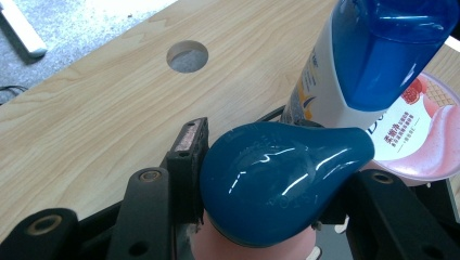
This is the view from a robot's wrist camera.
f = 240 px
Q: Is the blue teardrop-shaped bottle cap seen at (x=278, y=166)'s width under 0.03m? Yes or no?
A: no
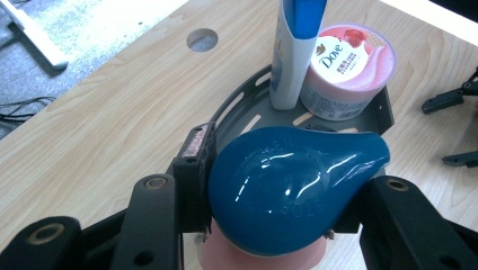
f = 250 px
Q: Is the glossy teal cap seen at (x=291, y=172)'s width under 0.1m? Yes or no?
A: yes
